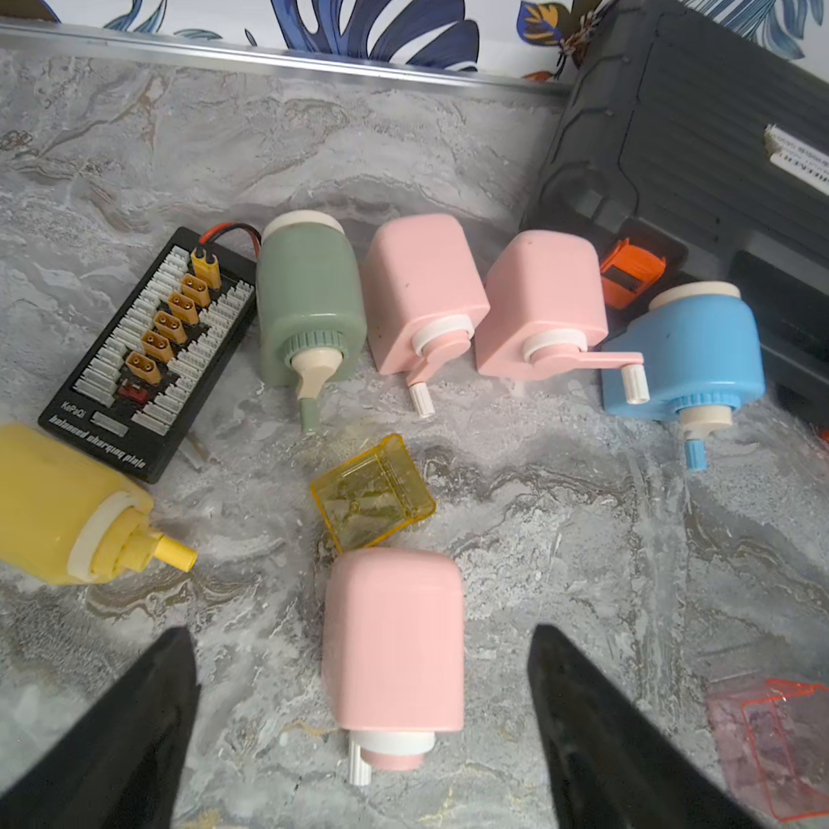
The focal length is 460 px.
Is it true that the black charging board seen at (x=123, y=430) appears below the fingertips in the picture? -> No.
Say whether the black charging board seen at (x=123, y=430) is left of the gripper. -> yes
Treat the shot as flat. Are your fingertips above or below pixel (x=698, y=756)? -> The fingertips appear above pixel (x=698, y=756) in the shot.
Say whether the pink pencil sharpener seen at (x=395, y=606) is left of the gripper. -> no
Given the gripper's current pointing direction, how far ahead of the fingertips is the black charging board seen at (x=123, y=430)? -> About 6.1 in, forward only.
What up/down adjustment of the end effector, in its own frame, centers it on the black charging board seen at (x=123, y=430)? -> For the arm to point straight at the black charging board seen at (x=123, y=430), its up/down shift in the gripper frame is 1.7 in down.
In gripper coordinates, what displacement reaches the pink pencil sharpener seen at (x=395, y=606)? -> It's 0.5 in right, 2.9 in down and 2.9 in forward in the gripper's frame.
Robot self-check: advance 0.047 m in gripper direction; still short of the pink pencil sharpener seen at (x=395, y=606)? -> yes
